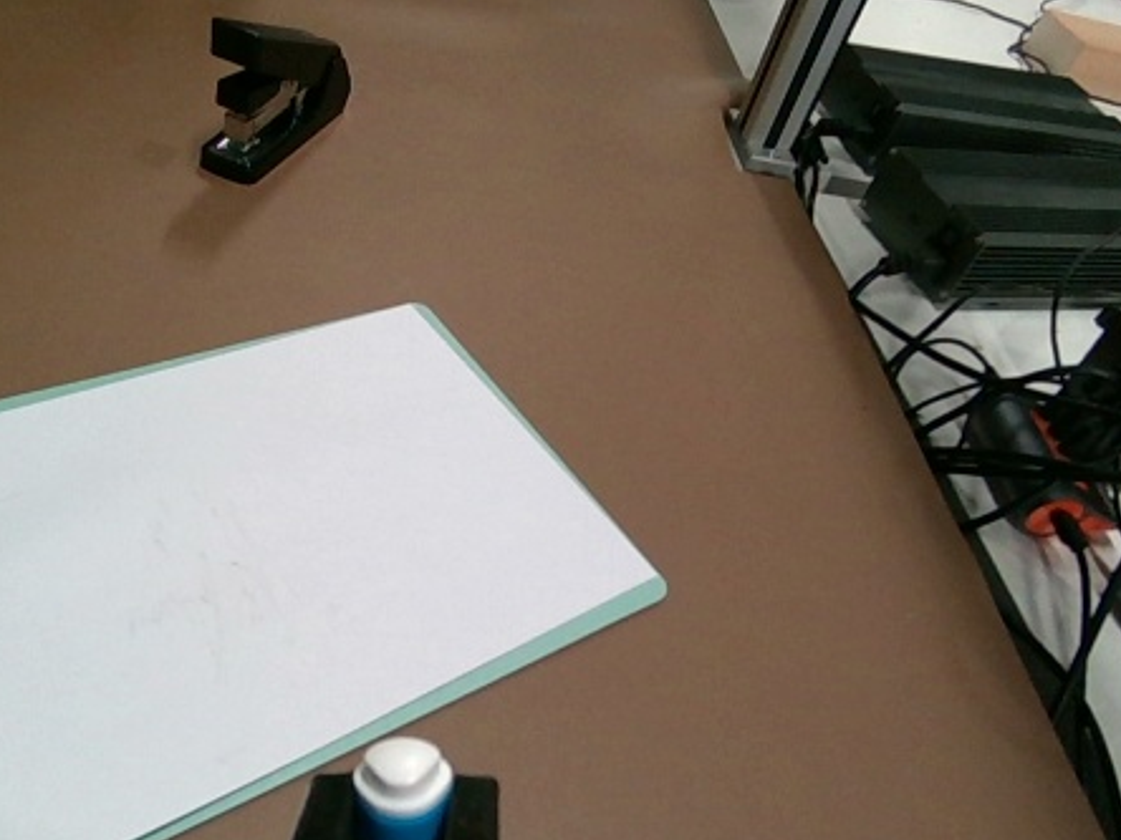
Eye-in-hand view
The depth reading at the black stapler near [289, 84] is 0.604 metres.
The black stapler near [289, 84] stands 0.084 metres high.
